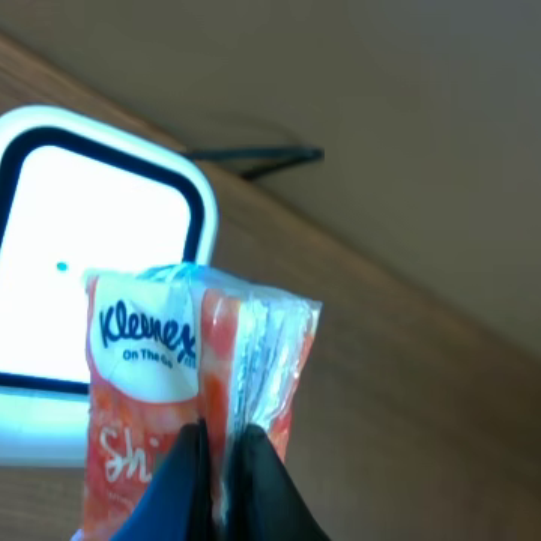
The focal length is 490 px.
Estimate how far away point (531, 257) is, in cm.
34.4
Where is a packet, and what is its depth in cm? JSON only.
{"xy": [173, 385], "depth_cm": 10.6}
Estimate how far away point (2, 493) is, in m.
0.200
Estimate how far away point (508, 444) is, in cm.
42.5
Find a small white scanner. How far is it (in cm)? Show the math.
Position in the image: (86, 200)
Opposite edges: (20, 463), (112, 129)
Size in pixels = sqrt((112 - 20)^2 + (463 - 129)^2) = 346 px
True size ≈ 12.0 cm
Distance from the camera = focal length * true size / size in pixels = 490 * 12.0 / 346 = 17.0 cm
